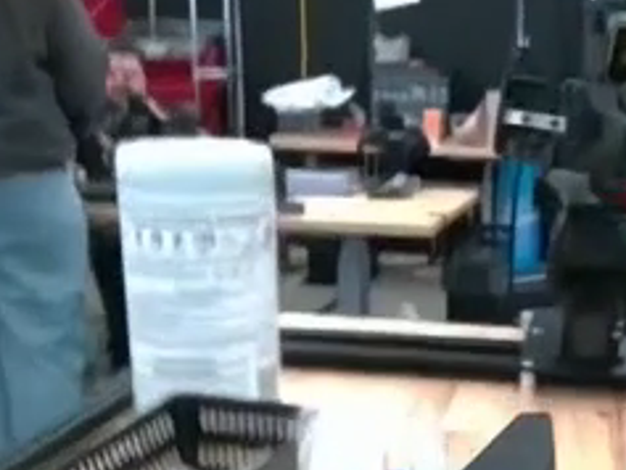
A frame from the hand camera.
Euclidean distance the spot at pixel <268, 75> to the spot at pixel <323, 236> (feet) ... 9
measured depth of the spot at pixel <38, 80> (feet) ... 6
the spot at pixel <442, 59> depth estimate (feet) ... 15
farther of the spot at pixel <268, 75> and the spot at pixel <22, 265> ... spot at pixel <268, 75>
